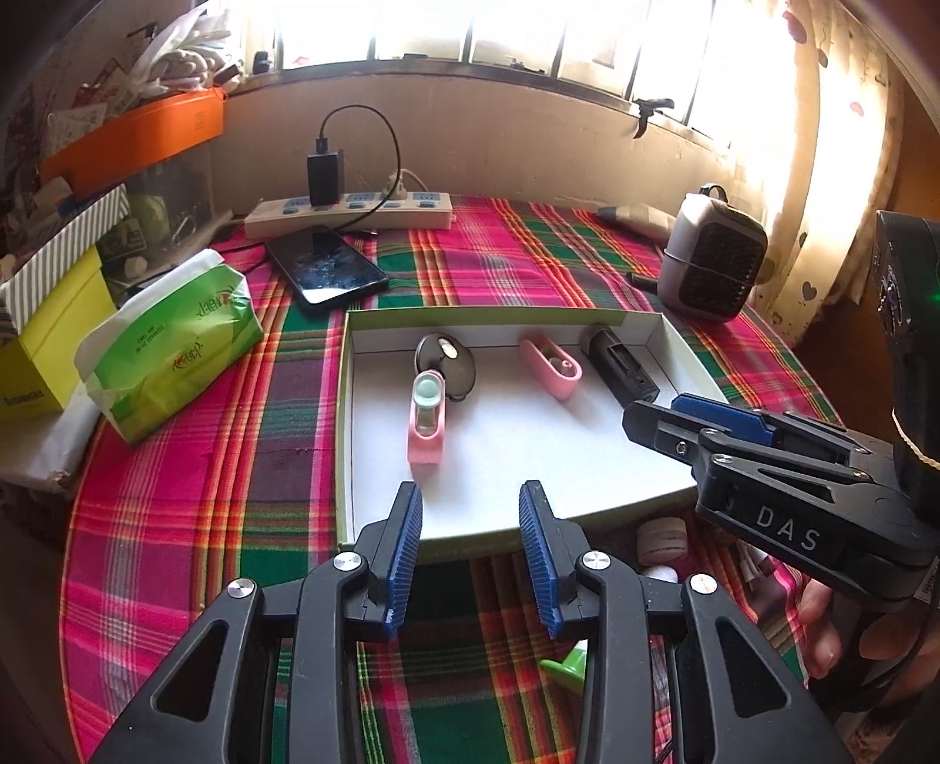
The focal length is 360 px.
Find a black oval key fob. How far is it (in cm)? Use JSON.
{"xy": [439, 351], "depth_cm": 21.4}
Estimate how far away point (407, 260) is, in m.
0.326
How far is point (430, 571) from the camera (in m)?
0.152
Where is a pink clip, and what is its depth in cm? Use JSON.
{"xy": [553, 367], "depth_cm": 22.4}
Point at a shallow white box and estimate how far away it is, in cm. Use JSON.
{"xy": [510, 434], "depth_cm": 20.7}
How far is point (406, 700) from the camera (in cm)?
11.1
